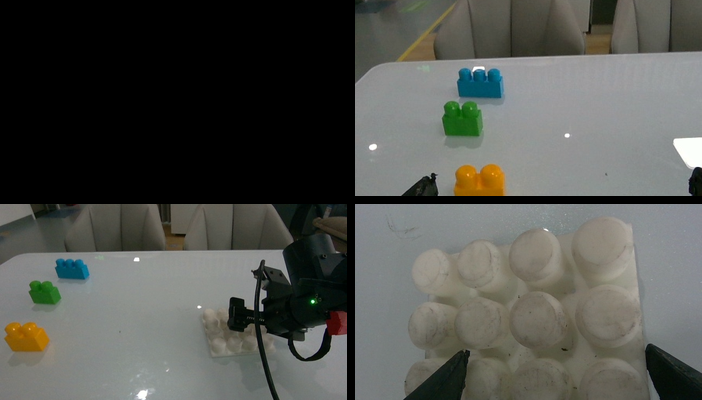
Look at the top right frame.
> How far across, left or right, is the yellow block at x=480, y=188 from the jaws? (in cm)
6.7 left
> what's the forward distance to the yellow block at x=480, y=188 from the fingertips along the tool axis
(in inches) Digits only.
8.3
